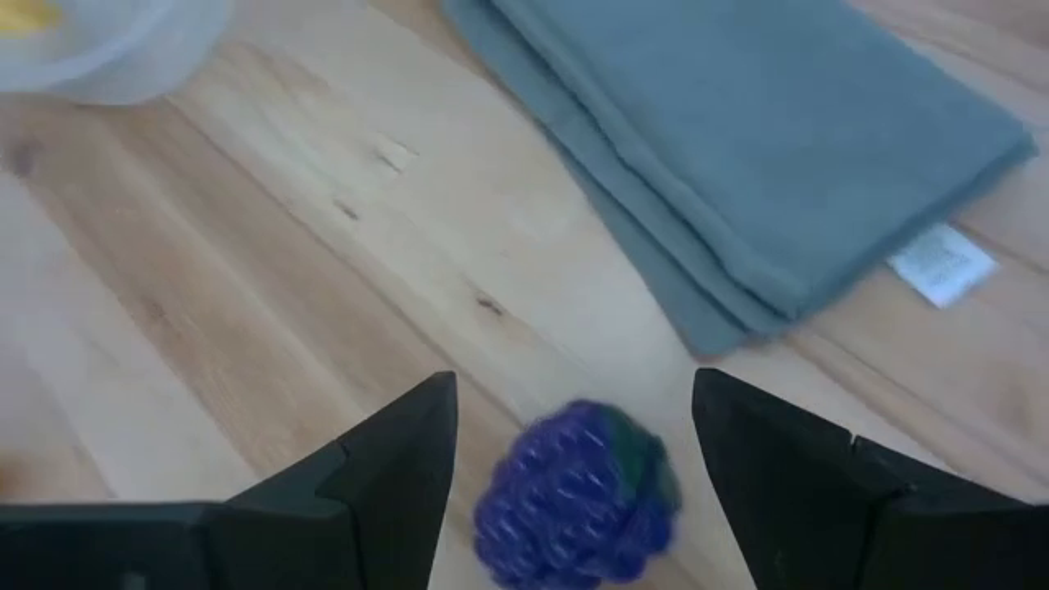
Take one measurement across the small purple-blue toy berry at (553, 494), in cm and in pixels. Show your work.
True size ≈ 5.4 cm
Endpoints: (482, 494), (681, 494)
Size in the image = 681 - 482 = 199 px
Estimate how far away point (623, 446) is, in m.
0.137
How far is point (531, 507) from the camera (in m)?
0.136
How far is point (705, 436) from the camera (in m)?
0.099
